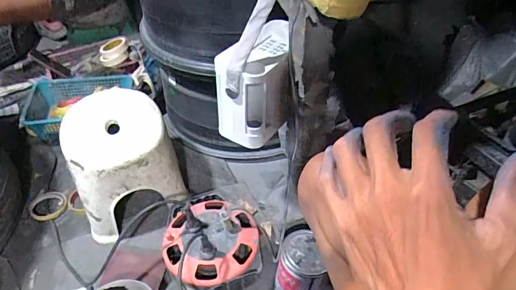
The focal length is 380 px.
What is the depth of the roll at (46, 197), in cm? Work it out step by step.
Opposite edges: (28, 207), (67, 206)
True size ≈ 9.9 cm
Apparent size = √((67 - 28)² + (207 - 206)²) = 39 px
Depth = focal length × true size / apparent size = 380 × 9.9 / 39 = 96.5 cm
